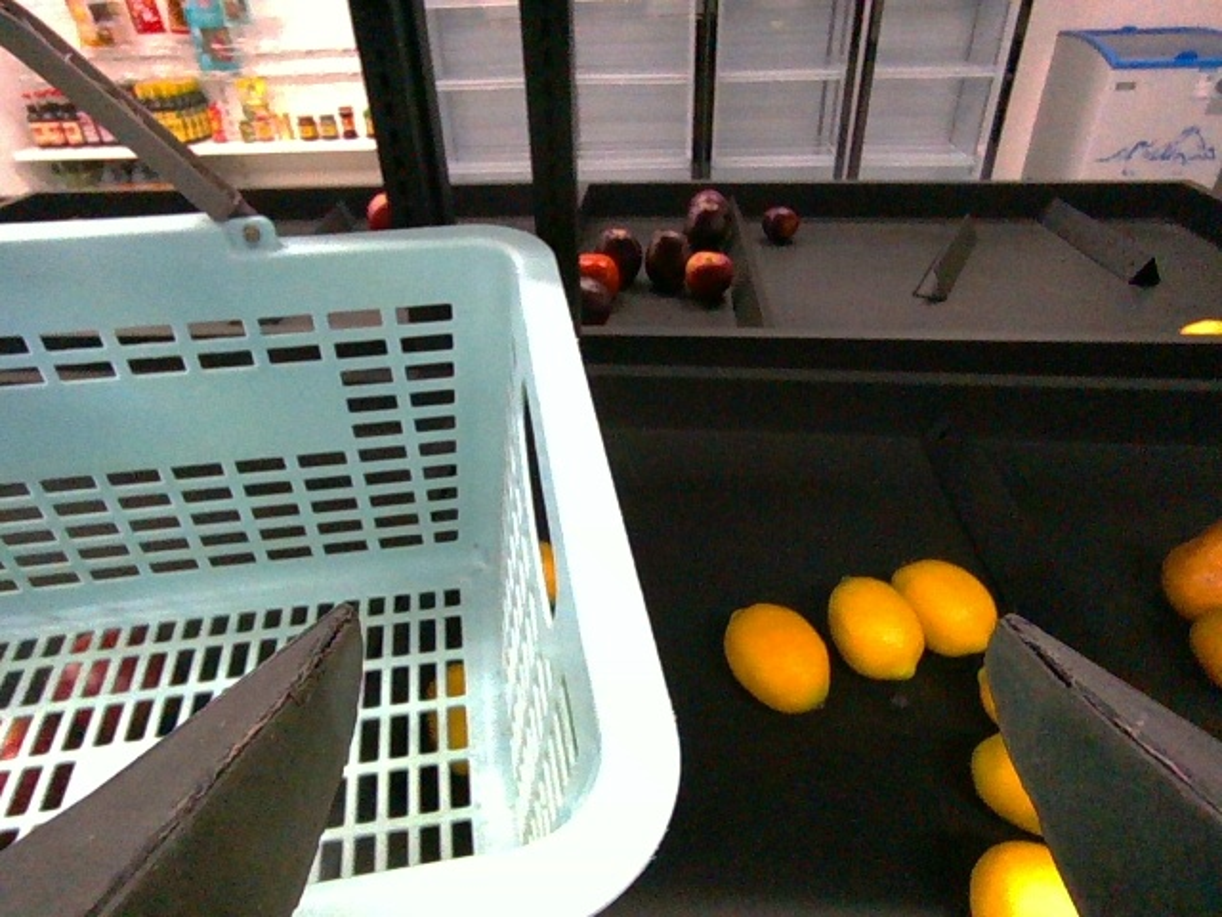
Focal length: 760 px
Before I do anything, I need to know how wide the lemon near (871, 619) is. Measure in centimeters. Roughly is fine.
7 centimetres.
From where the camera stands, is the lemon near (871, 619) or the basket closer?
The basket.
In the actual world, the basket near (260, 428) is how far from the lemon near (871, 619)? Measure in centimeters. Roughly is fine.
44 centimetres.
